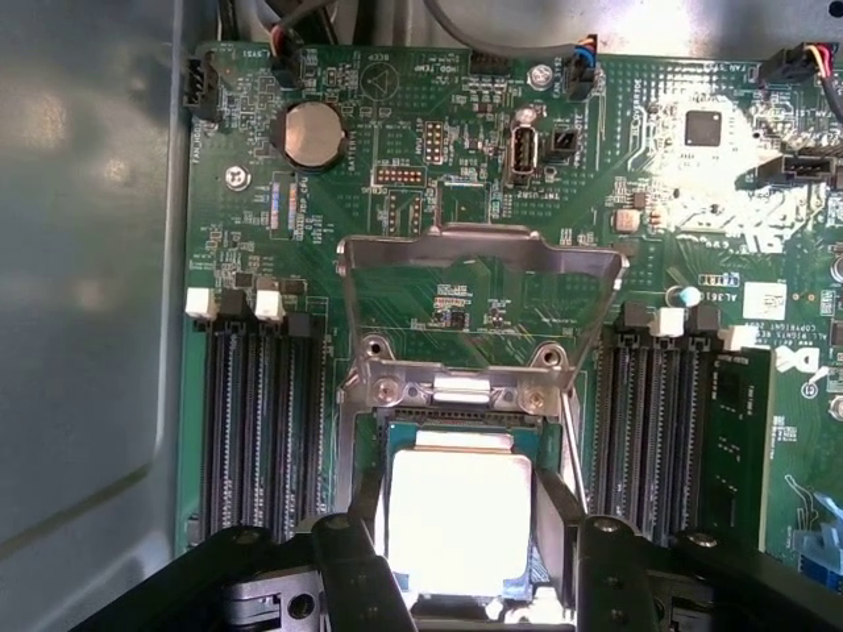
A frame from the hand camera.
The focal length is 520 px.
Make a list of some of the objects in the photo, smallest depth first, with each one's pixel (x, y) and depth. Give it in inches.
- silver screw: [532, 402], 6.3 in
- silver screw: [386, 390], 6.3 in
- black RAM slot: [623, 370], 6.3 in
- black square chip: [702, 128], 6.4 in
- metal CPU socket bracket: [377, 378], 6.4 in
- black RAM slot: [636, 477], 6.4 in
- black RAM slot: [605, 386], 6.4 in
- green motherboard: [664, 165], 6.4 in
- silver screw: [540, 78], 6.4 in
- silver screw: [835, 410], 6.4 in
- black RAM slot: [277, 374], 6.5 in
- black RAM slot: [310, 354], 6.5 in
- black RAM slot: [249, 433], 6.5 in
- silver screw: [237, 179], 6.5 in
- black RAM slot: [211, 478], 6.6 in

